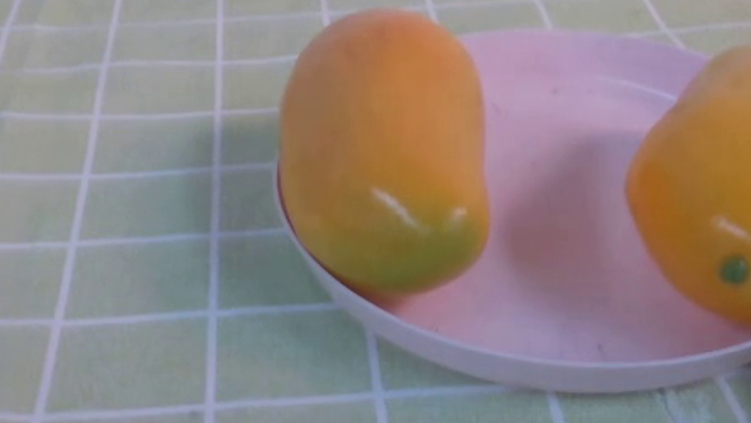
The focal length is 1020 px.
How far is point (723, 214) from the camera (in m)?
0.268
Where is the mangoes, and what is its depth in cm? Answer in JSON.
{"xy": [384, 144], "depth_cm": 28.4}
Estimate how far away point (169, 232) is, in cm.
35.3
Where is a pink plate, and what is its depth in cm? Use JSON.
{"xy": [562, 280], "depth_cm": 32.4}
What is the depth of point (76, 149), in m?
0.393
